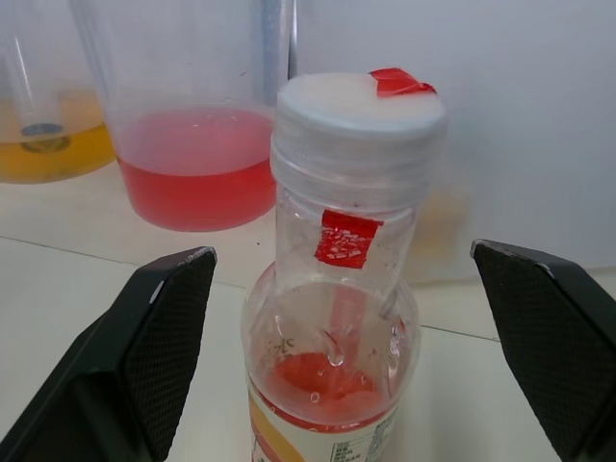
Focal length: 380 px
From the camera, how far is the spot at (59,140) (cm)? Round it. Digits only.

40

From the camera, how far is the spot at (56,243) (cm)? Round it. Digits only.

33

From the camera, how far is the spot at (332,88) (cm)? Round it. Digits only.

7

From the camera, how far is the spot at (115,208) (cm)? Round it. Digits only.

38

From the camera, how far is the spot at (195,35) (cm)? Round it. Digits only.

27

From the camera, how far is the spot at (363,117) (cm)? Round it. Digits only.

7

